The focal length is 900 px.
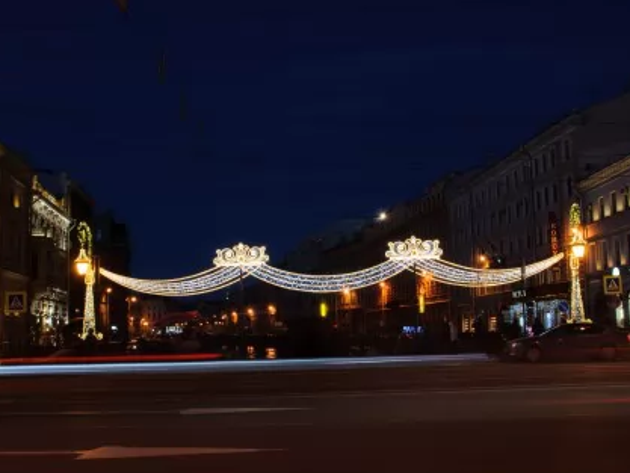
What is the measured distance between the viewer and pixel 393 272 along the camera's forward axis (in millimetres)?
47424

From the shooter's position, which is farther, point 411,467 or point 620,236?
point 620,236

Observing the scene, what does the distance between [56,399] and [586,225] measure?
51.9 meters

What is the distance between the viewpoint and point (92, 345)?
4420 cm

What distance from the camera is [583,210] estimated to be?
214 feet

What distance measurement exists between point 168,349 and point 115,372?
13782mm

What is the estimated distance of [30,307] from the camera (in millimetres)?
68231

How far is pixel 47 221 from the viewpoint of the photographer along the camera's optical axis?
76.0 meters

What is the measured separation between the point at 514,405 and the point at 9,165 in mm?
53704

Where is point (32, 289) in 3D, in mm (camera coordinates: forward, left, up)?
(69117, 21499, -4029)

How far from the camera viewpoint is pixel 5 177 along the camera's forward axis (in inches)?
2426

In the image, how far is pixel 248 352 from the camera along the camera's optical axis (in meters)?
47.6

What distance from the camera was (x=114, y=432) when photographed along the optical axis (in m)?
12.8

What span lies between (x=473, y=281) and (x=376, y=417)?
4192cm

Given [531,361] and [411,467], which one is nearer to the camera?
[411,467]

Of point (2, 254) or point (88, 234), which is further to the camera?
point (2, 254)

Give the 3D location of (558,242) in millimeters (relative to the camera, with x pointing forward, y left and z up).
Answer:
(63674, -17229, -430)

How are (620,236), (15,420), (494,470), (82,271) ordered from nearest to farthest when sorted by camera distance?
(494,470), (15,420), (82,271), (620,236)

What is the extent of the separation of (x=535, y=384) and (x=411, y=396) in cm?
377

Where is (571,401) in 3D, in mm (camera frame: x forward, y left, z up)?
(15649, -4477, -2871)

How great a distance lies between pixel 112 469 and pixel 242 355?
3714 cm

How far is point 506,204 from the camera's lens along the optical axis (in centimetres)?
7705

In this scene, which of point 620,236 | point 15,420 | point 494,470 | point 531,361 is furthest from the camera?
point 620,236
